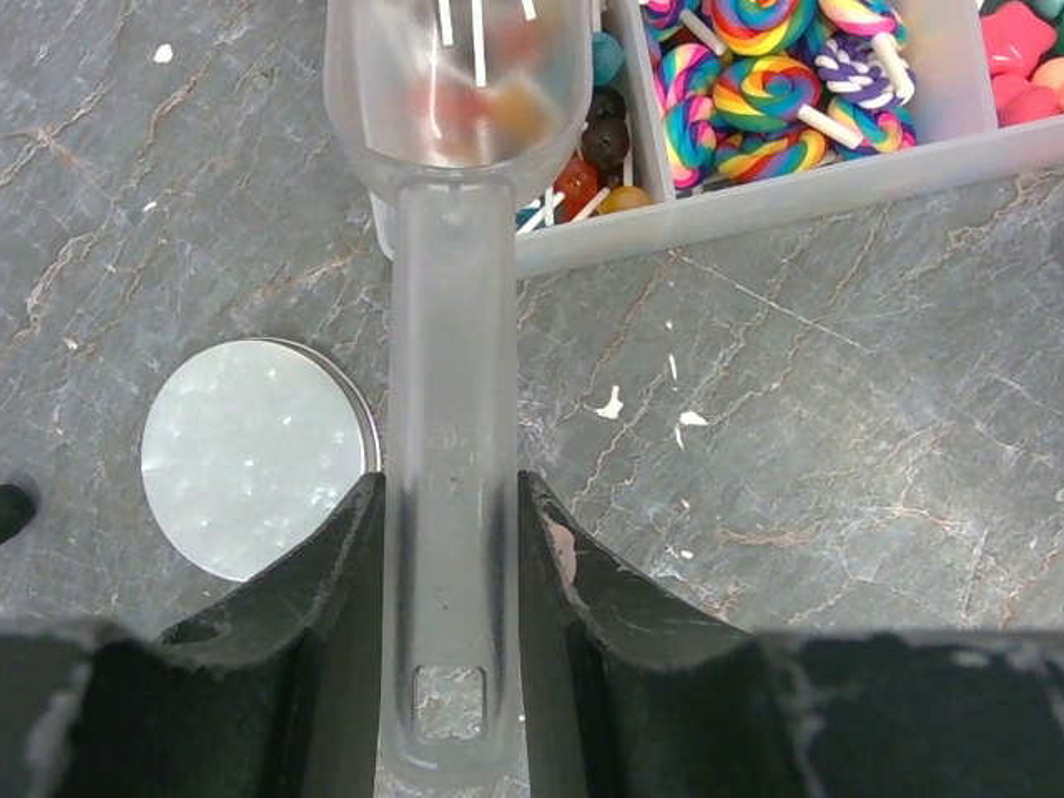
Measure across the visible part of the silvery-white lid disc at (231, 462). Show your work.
Real span ≈ 8.4 cm
Edge pixels: (161, 529), (335, 364)
Span in the image = √((335 − 161)² + (529 − 364)²) = 240 px
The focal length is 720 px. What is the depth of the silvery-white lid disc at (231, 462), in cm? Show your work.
Depth = focal length × real span ÷ span in the image = 720 × 8.4 ÷ 240 = 25.2 cm
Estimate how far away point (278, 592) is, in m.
0.088
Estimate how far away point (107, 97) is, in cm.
26.4
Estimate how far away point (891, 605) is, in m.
0.214
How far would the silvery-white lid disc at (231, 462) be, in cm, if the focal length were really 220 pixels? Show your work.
Depth = focal length × real span ÷ span in the image = 220 × 8.4 ÷ 240 = 7.7 cm
